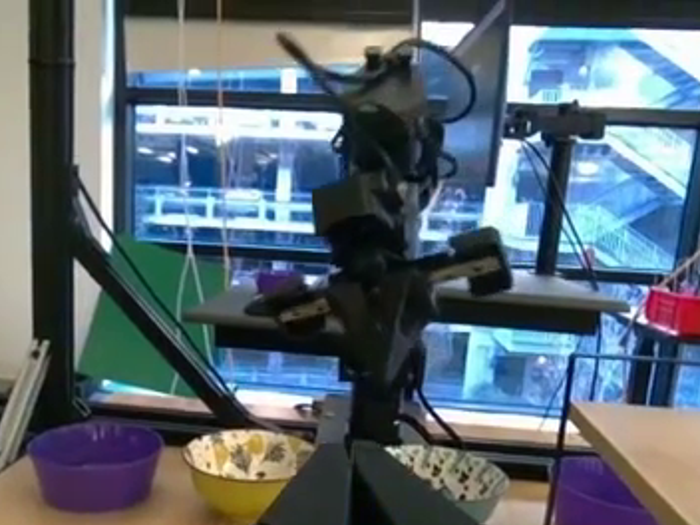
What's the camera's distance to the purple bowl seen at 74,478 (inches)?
Maybe 21.6 in.
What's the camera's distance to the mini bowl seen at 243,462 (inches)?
Maybe 24.4 in.
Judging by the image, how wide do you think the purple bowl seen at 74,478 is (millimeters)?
103 mm, roughly.
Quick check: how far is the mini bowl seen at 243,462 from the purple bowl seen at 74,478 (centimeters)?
Roughly 15.7 cm.
